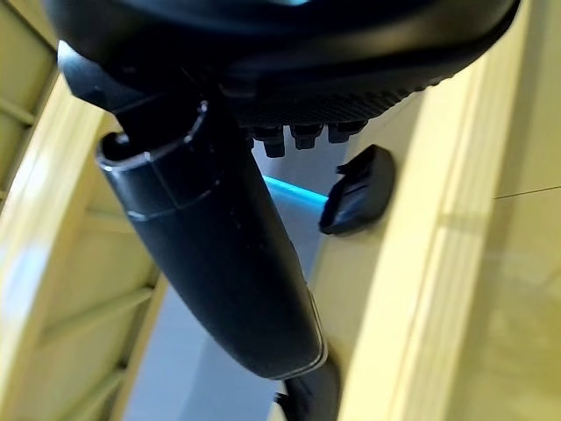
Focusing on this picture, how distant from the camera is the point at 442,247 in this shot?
264 mm

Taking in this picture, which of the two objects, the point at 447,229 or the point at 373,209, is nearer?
the point at 447,229

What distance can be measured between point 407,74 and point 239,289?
58mm

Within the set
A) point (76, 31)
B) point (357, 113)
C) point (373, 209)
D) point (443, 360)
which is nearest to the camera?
point (76, 31)

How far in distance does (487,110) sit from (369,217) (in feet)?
0.625

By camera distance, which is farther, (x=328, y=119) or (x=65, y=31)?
(x=328, y=119)

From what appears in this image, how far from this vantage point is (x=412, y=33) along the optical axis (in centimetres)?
4.6

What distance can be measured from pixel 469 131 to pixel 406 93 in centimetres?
29.3

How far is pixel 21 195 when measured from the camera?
240 millimetres

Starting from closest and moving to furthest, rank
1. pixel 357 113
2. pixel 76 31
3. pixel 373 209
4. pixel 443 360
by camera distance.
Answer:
pixel 76 31, pixel 357 113, pixel 443 360, pixel 373 209

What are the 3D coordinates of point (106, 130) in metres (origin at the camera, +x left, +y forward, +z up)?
(0.176, 0.270, 0.089)

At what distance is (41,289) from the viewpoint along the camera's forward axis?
24.2 centimetres

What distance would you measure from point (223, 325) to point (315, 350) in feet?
0.100

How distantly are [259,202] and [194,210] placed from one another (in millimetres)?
14

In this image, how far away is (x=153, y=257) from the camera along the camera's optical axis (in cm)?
6.2

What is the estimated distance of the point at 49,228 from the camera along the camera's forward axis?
24.2 centimetres

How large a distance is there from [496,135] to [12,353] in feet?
1.730

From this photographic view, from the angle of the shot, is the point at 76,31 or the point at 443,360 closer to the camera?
the point at 76,31

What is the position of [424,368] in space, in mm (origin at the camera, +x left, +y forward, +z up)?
(-134, 243, -139)

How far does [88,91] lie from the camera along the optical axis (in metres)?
0.050

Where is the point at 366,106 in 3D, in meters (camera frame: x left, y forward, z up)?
(-0.022, 0.066, 0.028)

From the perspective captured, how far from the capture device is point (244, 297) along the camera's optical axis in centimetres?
6.4

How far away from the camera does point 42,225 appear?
0.789ft
